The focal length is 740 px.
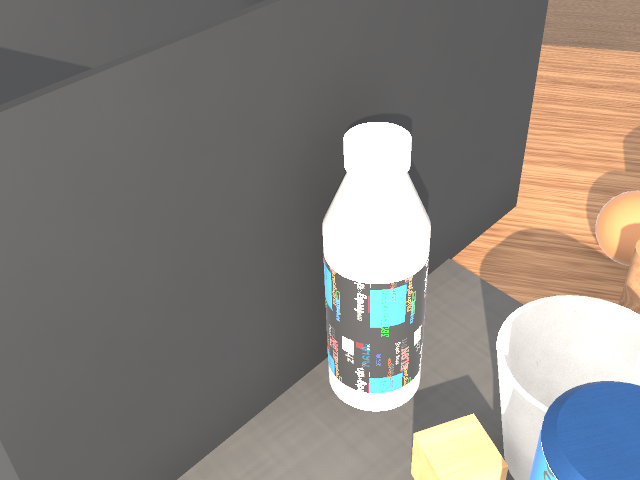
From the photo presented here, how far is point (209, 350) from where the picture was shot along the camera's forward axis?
1.139 feet

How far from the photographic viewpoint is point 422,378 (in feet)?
1.369

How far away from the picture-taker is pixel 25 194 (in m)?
0.241

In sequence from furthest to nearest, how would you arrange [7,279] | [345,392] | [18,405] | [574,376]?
[345,392]
[574,376]
[18,405]
[7,279]

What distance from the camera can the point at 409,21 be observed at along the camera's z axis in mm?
356

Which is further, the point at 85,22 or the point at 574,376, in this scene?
the point at 85,22

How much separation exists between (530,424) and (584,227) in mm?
245

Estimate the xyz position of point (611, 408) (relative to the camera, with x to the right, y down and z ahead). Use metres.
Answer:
(0.091, 0.053, 0.231)

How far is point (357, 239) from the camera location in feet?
1.094

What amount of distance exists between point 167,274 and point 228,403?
0.101 m

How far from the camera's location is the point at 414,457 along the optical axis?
0.357m

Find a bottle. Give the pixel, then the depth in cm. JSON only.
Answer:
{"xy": [376, 271], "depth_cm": 33.8}

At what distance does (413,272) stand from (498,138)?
17.2 cm

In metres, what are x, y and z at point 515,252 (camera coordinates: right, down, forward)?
(0.134, 0.009, 0.505)

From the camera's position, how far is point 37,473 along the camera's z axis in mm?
298

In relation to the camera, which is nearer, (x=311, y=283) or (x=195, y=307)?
(x=195, y=307)

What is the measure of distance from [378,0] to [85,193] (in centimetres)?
16.0

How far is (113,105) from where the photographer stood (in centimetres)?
25.2
